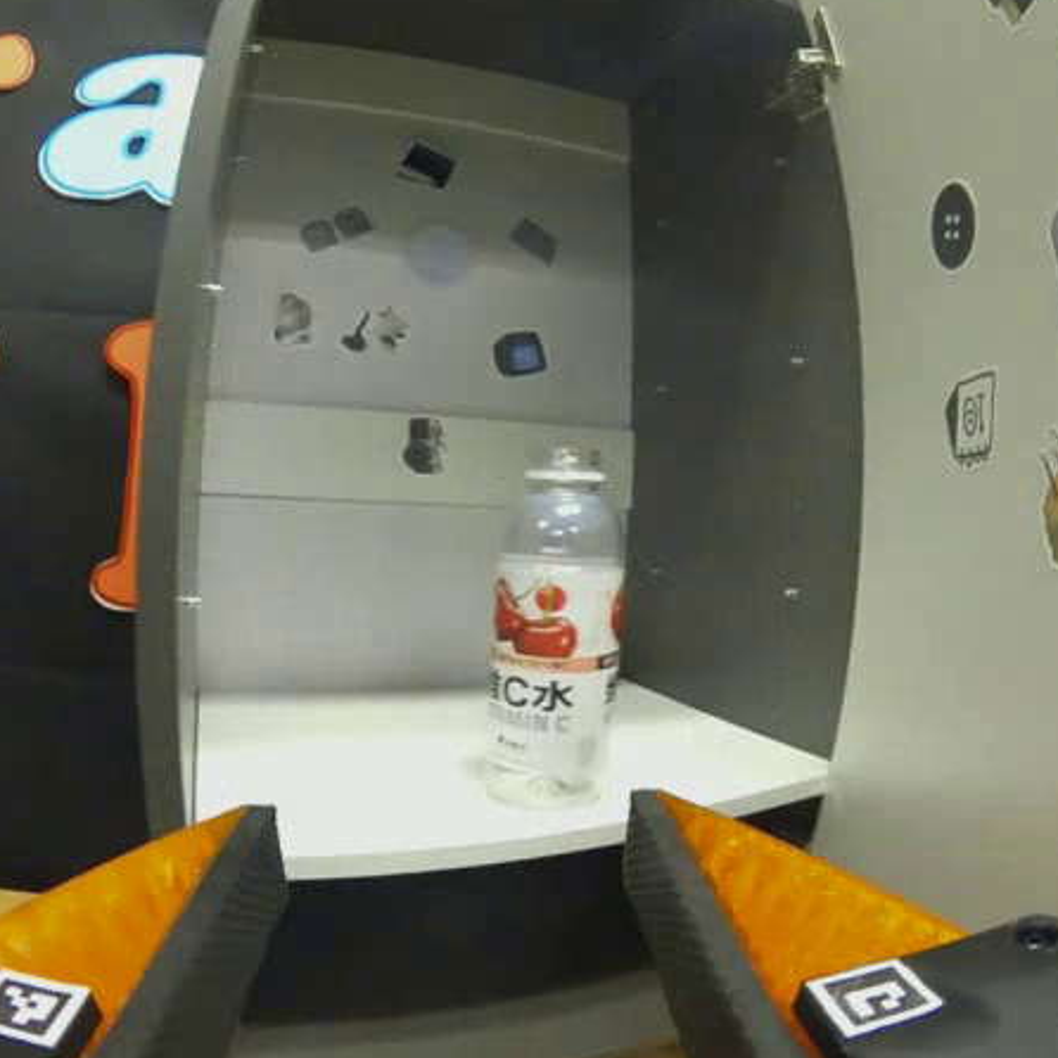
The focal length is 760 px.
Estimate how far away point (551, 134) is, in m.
0.66
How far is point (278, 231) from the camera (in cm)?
58.4
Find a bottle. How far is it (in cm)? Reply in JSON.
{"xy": [558, 580], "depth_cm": 35.3}
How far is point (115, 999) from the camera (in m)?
0.07
